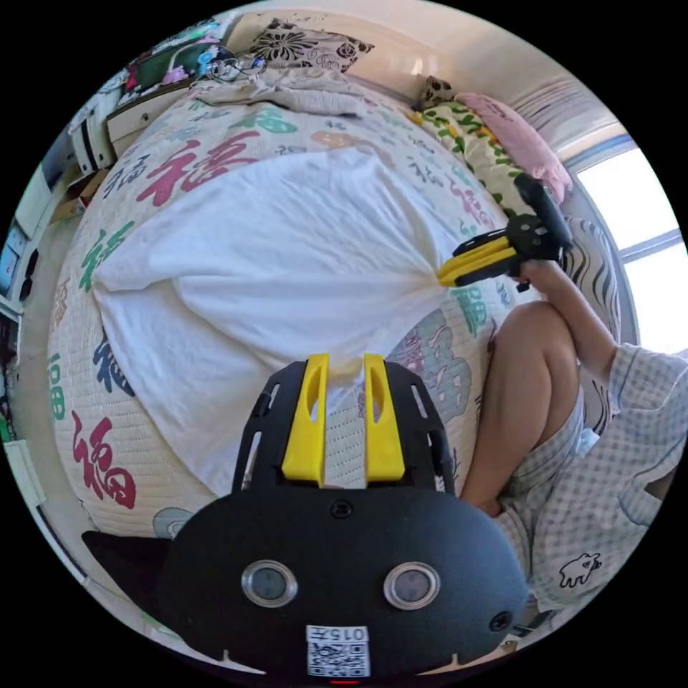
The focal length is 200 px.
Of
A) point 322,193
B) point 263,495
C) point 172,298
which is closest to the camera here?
point 263,495

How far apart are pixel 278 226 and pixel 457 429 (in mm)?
405

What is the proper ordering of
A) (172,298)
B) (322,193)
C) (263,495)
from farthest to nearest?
(322,193)
(172,298)
(263,495)

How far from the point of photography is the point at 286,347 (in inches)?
8.14

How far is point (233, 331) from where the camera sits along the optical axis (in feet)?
0.620

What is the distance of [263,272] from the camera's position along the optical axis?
0.211 m

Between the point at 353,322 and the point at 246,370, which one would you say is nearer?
the point at 246,370

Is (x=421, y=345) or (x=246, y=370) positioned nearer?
(x=246, y=370)

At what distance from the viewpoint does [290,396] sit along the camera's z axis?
0.290 ft

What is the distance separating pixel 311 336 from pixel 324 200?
0.225 meters

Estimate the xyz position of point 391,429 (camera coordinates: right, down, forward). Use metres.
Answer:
(0.017, 0.031, 0.074)

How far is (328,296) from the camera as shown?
23.8 cm

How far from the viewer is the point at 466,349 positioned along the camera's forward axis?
1.030ft

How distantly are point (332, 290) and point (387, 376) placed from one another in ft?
0.559

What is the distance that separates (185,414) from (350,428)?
18.3 centimetres

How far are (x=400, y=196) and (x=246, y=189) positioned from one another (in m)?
0.298

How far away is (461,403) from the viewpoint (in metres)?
0.293

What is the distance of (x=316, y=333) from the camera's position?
22.6 cm

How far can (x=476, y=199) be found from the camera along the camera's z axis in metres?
0.526

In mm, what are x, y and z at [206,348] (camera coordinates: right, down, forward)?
(-145, -1, 175)

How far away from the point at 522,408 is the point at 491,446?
0.098m

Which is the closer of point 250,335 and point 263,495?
point 263,495

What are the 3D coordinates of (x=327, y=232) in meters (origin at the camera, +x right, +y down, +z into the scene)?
(-0.029, -0.165, 0.255)
